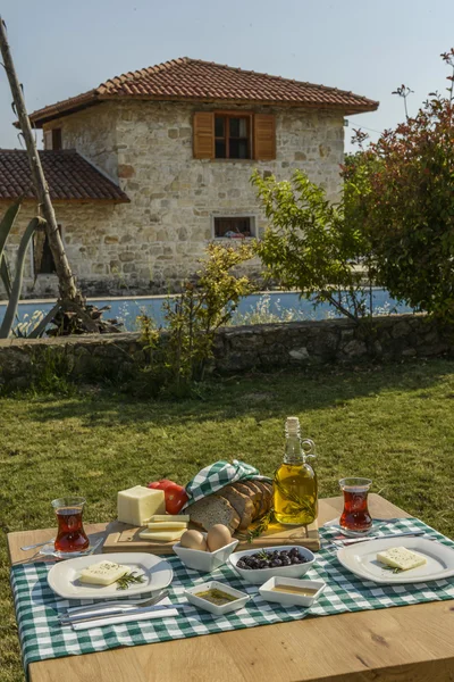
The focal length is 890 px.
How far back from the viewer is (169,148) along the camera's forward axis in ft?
65.9

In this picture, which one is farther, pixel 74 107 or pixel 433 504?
pixel 74 107

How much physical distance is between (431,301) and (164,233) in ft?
40.1

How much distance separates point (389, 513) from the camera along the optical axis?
268 centimetres

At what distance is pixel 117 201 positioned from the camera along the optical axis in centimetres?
1947

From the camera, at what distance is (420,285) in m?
8.79

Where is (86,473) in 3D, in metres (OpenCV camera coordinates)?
(-0.84, 0.80, 5.38)

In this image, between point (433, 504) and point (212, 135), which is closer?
point (433, 504)

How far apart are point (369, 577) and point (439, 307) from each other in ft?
22.4

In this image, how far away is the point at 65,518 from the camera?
238 centimetres

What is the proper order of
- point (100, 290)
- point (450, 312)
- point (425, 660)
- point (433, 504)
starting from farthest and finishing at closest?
point (100, 290) > point (450, 312) > point (433, 504) > point (425, 660)

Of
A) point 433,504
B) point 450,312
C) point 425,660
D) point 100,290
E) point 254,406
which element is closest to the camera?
point 425,660

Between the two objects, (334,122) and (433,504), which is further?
(334,122)

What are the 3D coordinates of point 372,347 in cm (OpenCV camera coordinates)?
(145, 6, 888)

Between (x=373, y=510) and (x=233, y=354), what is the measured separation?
562cm

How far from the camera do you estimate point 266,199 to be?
8.97 metres

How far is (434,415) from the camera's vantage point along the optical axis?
21.7 feet

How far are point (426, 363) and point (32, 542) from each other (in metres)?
6.68

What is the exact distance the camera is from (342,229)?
29.2 feet

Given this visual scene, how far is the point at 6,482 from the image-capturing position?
5.23m

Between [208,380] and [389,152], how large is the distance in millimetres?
2912

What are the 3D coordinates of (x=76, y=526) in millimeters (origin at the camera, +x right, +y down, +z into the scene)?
(-403, 497, 2396)

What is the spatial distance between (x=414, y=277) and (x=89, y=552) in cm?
680
